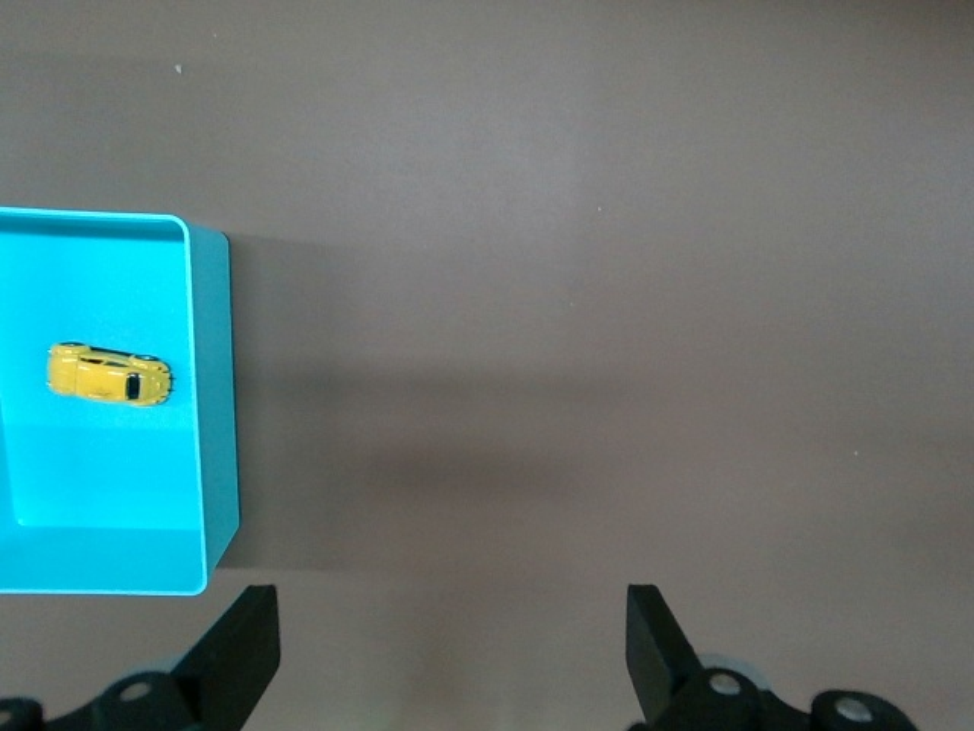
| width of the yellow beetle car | 0.048 m |
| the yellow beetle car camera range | 0.521 m |
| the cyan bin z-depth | 0.520 m |
